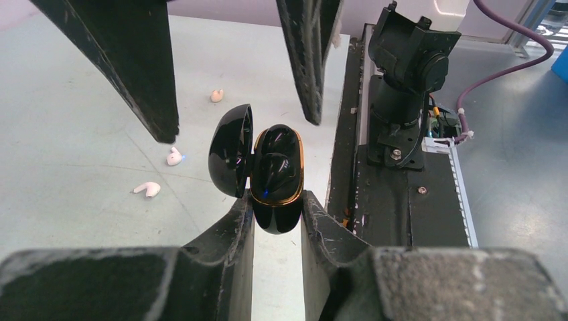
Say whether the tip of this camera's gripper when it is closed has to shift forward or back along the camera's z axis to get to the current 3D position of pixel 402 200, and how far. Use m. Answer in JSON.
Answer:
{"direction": "forward", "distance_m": 0.181}

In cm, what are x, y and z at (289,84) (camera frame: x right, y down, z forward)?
(0.6, -12.9, 48.3)

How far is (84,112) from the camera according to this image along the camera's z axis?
0.429 meters

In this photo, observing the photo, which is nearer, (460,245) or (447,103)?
(460,245)

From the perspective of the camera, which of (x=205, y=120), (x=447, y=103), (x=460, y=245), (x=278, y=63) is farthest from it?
(x=278, y=63)

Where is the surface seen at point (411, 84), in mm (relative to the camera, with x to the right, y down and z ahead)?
(143, -88, 327)

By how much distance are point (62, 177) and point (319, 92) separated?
373 millimetres

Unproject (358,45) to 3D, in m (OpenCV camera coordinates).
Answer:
(0.149, -0.238, 0.587)

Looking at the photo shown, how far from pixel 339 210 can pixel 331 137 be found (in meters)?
0.112

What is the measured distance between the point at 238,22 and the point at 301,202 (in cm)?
61.9

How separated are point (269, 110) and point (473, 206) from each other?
0.294 meters

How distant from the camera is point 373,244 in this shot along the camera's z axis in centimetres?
29.6

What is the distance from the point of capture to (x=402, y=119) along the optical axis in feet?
1.261

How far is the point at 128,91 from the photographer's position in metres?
0.124

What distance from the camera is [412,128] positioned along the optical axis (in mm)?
395

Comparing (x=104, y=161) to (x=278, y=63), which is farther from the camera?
(x=278, y=63)

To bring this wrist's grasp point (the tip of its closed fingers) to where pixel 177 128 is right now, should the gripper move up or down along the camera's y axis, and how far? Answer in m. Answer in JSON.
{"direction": "up", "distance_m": 0.035}

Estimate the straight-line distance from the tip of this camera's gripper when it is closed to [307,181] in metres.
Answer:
0.205

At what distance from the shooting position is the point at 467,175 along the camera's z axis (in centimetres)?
35.7

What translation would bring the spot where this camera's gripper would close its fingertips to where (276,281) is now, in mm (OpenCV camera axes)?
(-6, 97, 124)

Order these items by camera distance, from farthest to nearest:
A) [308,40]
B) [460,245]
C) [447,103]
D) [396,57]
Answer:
[447,103] → [396,57] → [460,245] → [308,40]

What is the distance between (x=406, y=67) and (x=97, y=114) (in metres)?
0.429

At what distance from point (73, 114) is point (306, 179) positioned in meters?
0.363

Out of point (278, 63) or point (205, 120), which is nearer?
point (205, 120)

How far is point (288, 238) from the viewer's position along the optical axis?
30.2cm

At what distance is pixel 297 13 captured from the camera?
9.6 cm

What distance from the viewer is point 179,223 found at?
311mm
